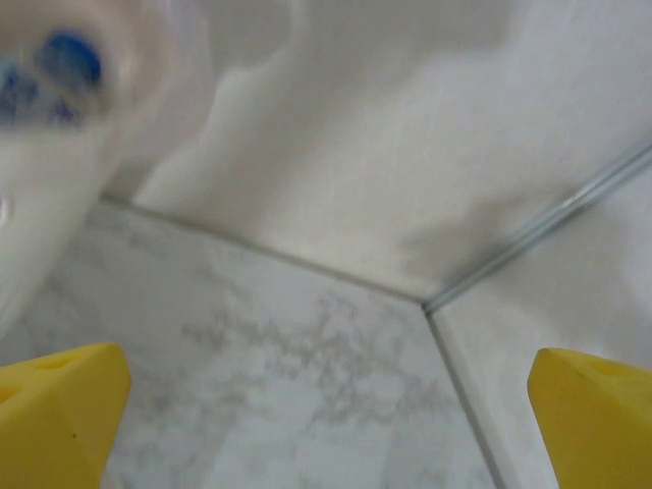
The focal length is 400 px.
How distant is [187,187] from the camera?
532 mm

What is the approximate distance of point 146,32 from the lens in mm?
233

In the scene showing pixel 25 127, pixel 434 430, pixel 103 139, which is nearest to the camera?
pixel 103 139

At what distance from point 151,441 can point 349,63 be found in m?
0.438

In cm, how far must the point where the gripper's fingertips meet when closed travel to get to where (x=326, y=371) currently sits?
50.8

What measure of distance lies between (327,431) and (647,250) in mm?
588

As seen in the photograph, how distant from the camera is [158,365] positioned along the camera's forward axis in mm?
421

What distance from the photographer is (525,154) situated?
2.036 ft

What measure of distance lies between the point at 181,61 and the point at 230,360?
1.198 feet

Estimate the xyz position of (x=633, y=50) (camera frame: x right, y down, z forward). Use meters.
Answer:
(0.399, -0.249, 0.511)

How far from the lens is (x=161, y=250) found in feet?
1.702

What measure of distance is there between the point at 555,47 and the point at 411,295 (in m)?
0.546

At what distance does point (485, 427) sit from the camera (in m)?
0.746

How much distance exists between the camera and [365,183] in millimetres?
597

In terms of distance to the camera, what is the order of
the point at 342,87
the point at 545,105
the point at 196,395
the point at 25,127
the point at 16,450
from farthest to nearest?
the point at 545,105
the point at 342,87
the point at 196,395
the point at 25,127
the point at 16,450

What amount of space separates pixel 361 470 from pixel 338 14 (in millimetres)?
535

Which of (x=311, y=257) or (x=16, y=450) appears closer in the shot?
(x=16, y=450)

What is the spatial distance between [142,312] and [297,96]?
0.304 meters

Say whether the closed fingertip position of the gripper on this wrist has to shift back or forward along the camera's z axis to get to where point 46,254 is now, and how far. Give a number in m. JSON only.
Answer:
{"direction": "forward", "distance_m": 0.117}

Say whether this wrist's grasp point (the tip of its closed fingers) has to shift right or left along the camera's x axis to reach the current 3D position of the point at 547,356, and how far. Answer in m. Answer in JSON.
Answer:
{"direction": "right", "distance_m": 0.049}

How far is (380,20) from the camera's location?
0.415 metres

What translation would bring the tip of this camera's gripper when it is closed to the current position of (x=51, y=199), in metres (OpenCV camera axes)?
(-0.115, -0.048, 0.069)

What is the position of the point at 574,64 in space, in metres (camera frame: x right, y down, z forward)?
(0.321, -0.229, 0.508)

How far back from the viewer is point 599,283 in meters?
0.685

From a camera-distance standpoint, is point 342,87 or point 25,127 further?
point 342,87

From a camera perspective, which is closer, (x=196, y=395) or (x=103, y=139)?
(x=103, y=139)

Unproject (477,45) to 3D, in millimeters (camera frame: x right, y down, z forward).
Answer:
(177, -229, 459)
